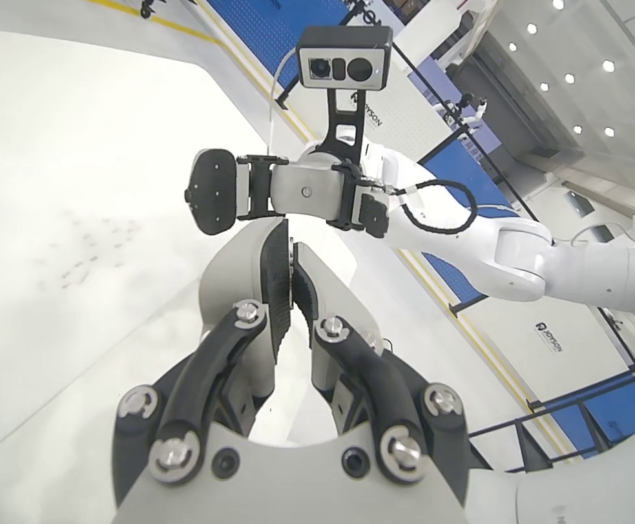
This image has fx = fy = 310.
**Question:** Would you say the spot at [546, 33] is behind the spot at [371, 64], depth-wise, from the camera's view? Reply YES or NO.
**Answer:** YES

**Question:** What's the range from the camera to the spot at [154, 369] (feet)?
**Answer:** 0.9 ft

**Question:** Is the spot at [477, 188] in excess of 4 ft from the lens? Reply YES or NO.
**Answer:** YES

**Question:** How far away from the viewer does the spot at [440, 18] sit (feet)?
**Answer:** 14.7 ft

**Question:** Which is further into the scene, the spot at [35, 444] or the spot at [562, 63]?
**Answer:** the spot at [562, 63]

